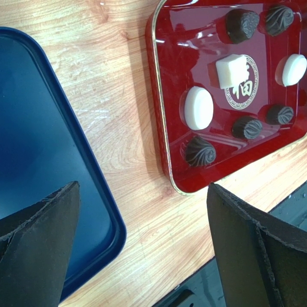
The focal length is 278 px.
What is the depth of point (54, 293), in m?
0.108
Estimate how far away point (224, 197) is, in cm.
11.8
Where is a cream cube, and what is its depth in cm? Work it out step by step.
Location: (231, 68)
Edges: (229, 55), (236, 87)
Size in the image = √((236 − 229)² + (87 − 55)²) = 33 px
Physical size ≈ 3.1 cm
Depth = focal length × physical size ÷ size in the image = 278 × 3.1 ÷ 33 = 26.1 cm
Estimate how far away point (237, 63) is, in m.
0.257
